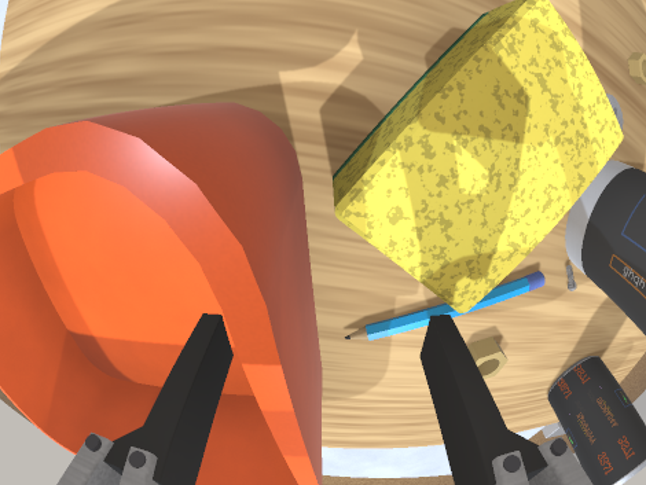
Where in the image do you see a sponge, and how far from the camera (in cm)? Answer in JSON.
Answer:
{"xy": [481, 153], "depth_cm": 7.0}

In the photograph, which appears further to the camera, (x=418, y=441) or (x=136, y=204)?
(x=418, y=441)

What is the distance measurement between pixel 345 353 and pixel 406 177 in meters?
0.12

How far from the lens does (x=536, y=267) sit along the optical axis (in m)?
0.13

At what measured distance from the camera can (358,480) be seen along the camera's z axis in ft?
5.86

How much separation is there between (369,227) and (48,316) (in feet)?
0.73

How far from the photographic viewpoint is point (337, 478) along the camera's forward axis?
5.766 ft

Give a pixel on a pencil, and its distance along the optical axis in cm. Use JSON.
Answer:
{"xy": [443, 308], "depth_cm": 13.6}

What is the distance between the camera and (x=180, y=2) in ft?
0.26

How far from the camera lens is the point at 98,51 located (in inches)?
3.32

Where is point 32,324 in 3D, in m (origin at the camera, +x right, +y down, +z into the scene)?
(-0.195, 0.053, 0.123)

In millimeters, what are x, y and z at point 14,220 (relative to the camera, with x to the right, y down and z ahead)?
(-199, -16, 115)

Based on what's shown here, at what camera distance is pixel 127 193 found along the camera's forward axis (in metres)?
0.11

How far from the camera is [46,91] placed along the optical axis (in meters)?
0.09

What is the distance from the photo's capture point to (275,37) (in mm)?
89

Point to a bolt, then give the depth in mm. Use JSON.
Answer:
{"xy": [569, 278], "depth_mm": 131}

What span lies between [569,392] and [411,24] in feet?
0.93

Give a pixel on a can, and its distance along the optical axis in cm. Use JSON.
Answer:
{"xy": [597, 421], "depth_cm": 12.6}

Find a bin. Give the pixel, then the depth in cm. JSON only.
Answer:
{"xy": [146, 294], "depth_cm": 13.8}

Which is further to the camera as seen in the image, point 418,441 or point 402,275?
point 418,441

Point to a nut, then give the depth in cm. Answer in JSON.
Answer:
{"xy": [487, 352], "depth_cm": 14.6}

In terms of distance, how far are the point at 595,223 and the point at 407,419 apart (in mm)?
191
